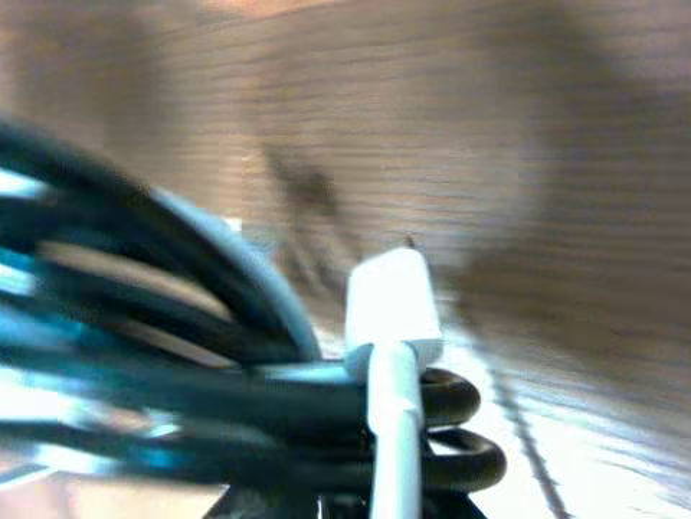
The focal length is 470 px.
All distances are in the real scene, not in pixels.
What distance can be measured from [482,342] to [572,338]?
0.022 metres

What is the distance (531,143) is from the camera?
0.125 meters

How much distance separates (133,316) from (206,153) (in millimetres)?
96

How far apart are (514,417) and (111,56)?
0.218 m

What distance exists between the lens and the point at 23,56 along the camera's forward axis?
243 mm

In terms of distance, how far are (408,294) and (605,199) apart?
0.057 m

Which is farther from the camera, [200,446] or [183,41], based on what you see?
[183,41]

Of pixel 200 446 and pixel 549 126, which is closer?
pixel 200 446

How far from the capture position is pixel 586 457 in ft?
0.389

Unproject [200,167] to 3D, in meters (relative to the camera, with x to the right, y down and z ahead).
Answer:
(-0.057, -0.036, 0.181)

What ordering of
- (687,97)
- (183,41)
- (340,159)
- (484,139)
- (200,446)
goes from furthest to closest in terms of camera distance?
(183,41)
(340,159)
(484,139)
(687,97)
(200,446)

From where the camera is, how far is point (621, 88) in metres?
0.115

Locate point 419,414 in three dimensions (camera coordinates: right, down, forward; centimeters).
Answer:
(1.3, 2.6, 8.0)

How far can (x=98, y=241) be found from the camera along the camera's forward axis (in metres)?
0.103

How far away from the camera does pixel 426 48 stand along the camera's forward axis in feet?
0.454

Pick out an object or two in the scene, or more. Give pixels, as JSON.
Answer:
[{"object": "white cable", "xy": [389, 325]}]

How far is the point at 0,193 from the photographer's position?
9.7cm

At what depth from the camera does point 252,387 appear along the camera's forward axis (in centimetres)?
8.9
